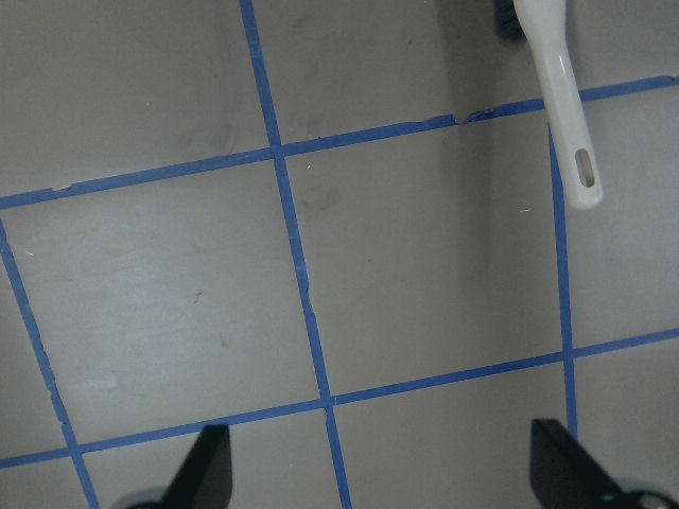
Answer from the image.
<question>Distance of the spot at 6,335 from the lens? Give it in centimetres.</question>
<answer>43.6 cm.</answer>
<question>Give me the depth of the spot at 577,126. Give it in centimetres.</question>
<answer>34.7 cm.</answer>
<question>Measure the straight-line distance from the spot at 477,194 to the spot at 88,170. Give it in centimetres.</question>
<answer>33.4 cm.</answer>
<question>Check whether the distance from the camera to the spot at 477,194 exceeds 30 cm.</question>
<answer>Yes.</answer>
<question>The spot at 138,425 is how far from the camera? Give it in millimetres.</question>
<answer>467 mm.</answer>
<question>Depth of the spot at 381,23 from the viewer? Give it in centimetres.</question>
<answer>39.8 cm.</answer>
